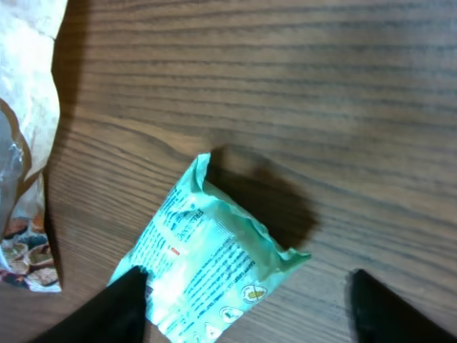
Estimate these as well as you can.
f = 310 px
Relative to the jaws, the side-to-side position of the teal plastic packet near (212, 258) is 21 mm left.
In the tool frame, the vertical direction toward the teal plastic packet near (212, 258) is down.
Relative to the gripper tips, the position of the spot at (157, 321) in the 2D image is lower.
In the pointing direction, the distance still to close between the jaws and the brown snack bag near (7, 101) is 103 mm.
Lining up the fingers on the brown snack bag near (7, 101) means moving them 144 mm left and 34 mm up.
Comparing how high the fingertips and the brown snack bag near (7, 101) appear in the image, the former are lower.
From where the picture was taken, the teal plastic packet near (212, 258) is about 146 mm away.
